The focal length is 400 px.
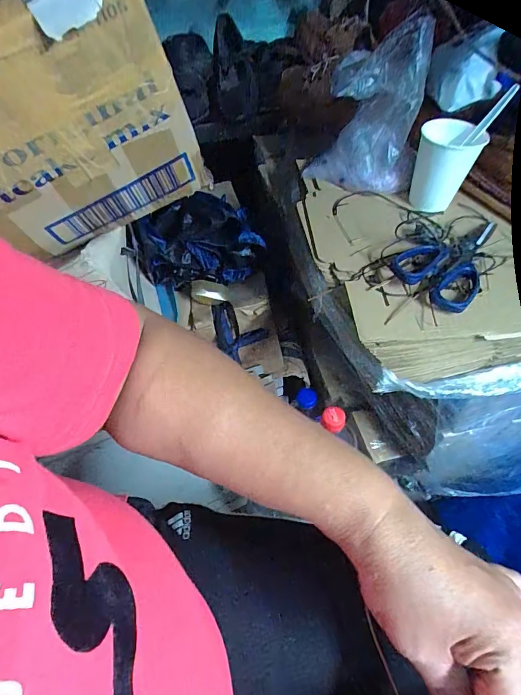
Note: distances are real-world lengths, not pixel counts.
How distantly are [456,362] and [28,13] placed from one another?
17.43 inches

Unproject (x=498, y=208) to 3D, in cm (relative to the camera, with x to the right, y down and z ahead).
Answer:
(29.6, -17.3, 49.5)

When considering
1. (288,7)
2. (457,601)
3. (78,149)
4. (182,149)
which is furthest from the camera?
(288,7)

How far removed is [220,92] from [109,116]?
1.824ft

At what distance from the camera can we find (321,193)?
521 mm

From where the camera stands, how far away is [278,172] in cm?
63.2

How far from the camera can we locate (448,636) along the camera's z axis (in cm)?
19.2

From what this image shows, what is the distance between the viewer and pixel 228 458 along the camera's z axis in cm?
23.7

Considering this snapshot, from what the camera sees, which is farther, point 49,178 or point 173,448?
point 49,178

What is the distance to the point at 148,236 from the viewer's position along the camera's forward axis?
0.484 metres

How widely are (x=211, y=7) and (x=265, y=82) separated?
167 millimetres

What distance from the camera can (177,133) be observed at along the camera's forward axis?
37.9cm

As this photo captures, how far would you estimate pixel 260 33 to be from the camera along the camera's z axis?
883 mm

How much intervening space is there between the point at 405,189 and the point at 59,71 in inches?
16.25

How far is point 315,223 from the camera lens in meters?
0.487

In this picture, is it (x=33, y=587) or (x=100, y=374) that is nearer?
(x=33, y=587)

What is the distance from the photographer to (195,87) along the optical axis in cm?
68.5

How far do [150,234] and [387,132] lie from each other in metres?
0.314

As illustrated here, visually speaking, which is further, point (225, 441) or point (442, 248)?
point (442, 248)

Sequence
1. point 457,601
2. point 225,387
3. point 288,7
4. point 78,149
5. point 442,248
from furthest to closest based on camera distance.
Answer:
1. point 288,7
2. point 442,248
3. point 78,149
4. point 225,387
5. point 457,601

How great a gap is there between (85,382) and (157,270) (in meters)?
0.376

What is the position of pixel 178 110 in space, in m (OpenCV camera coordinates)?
(-0.074, -0.215, 0.362)

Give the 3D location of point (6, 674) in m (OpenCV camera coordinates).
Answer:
(-0.071, 0.091, 0.111)
